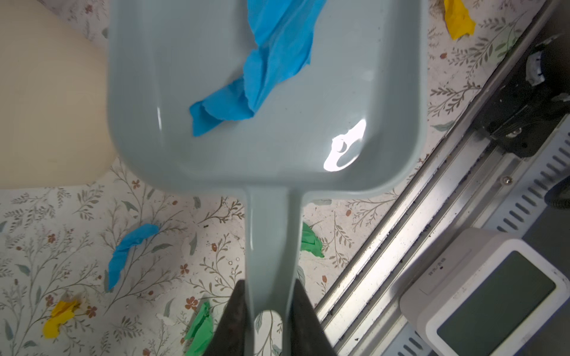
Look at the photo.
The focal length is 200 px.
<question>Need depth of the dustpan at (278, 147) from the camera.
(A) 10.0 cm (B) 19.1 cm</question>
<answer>A</answer>
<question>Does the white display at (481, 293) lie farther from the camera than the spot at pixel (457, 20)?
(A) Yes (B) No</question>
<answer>B</answer>
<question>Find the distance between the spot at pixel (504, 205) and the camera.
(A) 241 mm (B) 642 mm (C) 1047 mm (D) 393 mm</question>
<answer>A</answer>
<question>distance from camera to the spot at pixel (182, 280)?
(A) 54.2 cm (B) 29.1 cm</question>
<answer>B</answer>
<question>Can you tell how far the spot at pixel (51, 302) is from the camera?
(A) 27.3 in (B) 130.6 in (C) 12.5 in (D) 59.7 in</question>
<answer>C</answer>
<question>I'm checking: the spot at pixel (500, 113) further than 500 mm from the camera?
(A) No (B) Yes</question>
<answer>A</answer>
